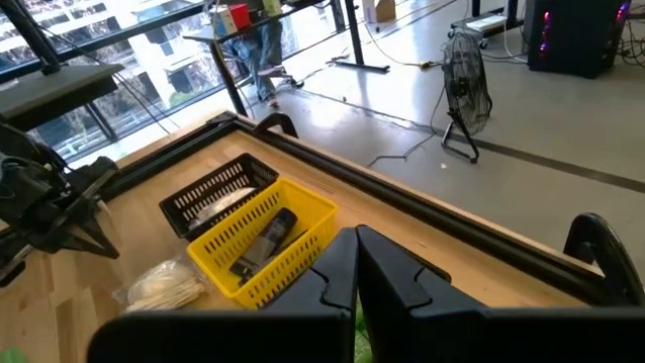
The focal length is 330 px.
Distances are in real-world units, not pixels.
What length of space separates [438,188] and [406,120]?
2.552 ft

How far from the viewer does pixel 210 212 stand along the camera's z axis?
1.476ft

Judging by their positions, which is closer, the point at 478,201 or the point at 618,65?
the point at 478,201

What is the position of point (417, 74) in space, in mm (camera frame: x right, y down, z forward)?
(834, -944, 2863)

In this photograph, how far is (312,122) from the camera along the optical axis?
2.633 m

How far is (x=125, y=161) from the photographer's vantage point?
76.9 cm

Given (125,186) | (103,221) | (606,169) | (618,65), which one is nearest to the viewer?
(103,221)

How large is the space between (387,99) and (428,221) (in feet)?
7.789

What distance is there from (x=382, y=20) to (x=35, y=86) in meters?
4.253

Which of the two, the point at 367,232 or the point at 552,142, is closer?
the point at 367,232

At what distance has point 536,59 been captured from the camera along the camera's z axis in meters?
2.365

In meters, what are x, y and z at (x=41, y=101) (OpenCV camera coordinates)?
(-0.747, -0.212, 0.877)

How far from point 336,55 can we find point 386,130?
1.829 m

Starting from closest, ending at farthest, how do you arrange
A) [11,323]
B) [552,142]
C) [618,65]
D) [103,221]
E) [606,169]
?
[11,323] < [103,221] < [606,169] < [552,142] < [618,65]

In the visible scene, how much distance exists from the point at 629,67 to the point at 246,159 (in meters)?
2.743

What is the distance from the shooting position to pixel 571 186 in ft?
4.759

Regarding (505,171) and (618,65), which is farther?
(618,65)

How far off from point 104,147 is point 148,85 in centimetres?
75.4

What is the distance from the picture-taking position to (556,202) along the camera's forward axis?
1.402m

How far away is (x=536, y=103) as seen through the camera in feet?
6.715

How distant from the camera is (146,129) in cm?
337.7

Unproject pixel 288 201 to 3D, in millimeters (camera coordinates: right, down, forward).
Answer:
(-46, 28, 453)

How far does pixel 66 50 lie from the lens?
9.334ft
